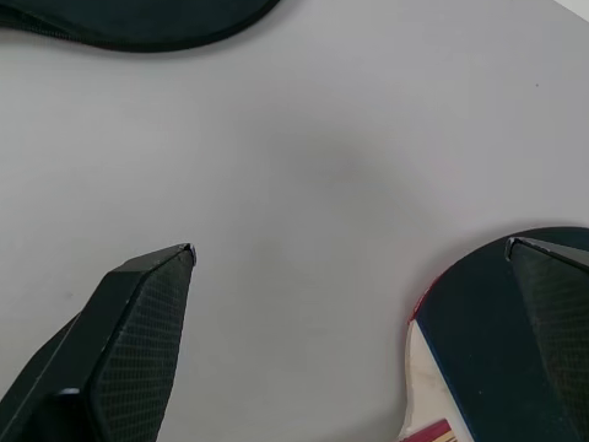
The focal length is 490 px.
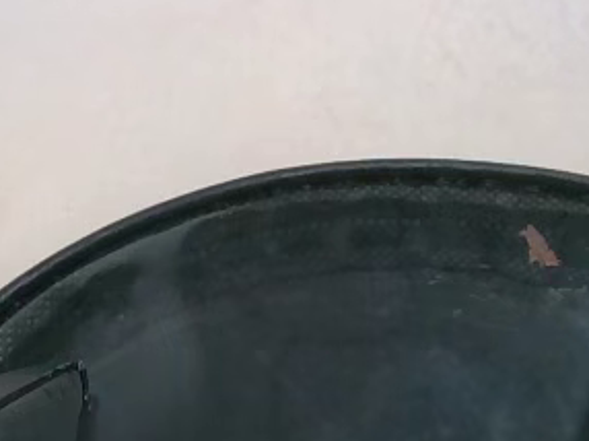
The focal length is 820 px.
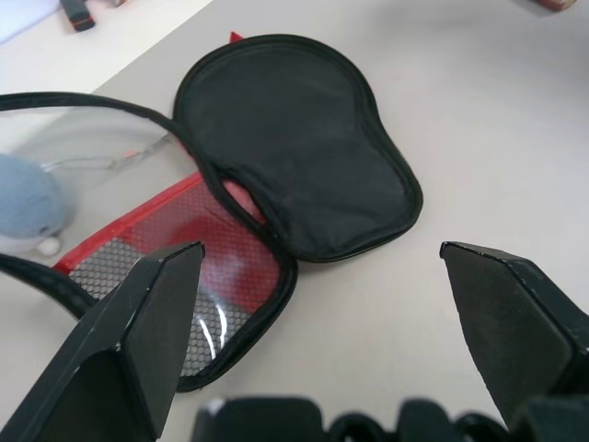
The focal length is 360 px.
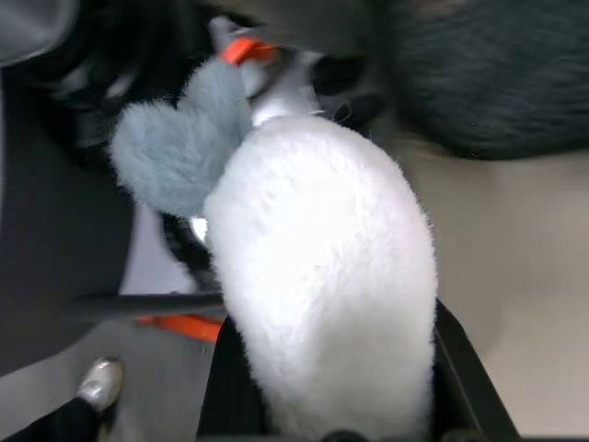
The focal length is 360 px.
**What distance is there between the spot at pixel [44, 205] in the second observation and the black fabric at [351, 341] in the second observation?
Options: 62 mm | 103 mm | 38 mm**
62 mm

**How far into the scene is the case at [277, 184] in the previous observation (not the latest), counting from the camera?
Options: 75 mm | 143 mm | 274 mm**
274 mm

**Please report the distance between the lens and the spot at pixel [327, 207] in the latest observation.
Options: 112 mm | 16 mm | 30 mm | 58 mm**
58 mm

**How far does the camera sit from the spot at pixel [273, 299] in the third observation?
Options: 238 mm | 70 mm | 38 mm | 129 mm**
238 mm

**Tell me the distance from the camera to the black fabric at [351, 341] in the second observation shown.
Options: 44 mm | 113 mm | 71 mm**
113 mm

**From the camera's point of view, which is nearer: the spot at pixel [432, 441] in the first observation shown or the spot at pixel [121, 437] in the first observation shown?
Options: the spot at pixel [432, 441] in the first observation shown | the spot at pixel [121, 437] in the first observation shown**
the spot at pixel [121, 437] in the first observation shown

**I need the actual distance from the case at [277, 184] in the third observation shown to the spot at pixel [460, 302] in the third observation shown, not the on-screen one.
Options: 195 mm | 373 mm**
195 mm

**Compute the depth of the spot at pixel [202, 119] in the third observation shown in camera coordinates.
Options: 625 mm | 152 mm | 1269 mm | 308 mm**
308 mm

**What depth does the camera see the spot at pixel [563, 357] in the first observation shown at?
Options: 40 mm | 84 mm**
84 mm

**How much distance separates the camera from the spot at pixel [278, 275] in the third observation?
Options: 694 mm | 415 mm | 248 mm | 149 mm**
248 mm

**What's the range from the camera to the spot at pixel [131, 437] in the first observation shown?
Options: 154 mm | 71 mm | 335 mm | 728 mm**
71 mm

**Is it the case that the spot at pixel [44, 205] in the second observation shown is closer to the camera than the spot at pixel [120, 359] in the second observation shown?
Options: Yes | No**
No

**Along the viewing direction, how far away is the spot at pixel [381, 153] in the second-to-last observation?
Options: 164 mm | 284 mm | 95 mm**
284 mm

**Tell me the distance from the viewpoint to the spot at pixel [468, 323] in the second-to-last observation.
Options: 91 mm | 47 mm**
91 mm

